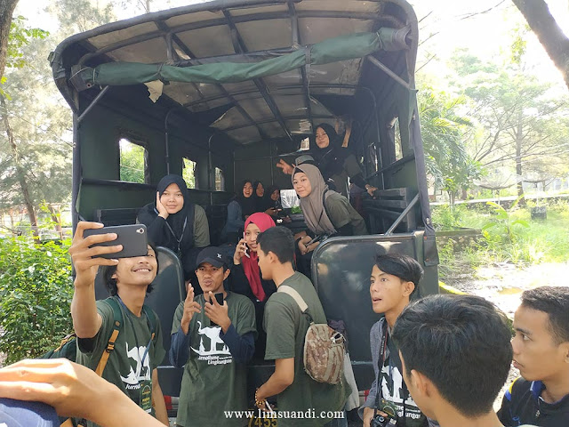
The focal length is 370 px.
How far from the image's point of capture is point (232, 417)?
264 centimetres

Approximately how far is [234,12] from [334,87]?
2.76m

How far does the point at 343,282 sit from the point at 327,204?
3.85ft

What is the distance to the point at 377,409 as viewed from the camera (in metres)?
2.17

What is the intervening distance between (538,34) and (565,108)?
26289 mm

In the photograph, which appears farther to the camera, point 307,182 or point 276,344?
point 307,182

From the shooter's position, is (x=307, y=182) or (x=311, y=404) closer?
(x=311, y=404)

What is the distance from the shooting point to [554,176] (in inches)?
1203

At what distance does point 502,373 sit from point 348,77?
515 centimetres

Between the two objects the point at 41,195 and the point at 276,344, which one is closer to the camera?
the point at 276,344

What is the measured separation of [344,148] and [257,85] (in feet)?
6.11

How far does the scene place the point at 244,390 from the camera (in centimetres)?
280

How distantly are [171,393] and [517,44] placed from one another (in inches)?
364

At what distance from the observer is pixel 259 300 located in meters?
3.87

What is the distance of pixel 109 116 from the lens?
4.69 metres

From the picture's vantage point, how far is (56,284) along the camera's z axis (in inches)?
199

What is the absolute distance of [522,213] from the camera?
20719 millimetres

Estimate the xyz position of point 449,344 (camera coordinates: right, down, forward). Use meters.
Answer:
(0.57, 0.46, 1.30)

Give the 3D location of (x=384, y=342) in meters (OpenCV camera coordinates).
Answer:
(0.60, 0.77, 2.22)

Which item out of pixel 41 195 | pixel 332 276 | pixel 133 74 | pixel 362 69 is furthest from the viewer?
pixel 41 195

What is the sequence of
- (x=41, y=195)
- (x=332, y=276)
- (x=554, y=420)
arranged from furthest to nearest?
(x=41, y=195) > (x=332, y=276) > (x=554, y=420)

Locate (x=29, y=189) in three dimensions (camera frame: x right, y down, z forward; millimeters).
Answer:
(-13437, -1243, 19609)

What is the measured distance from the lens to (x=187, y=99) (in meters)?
6.21
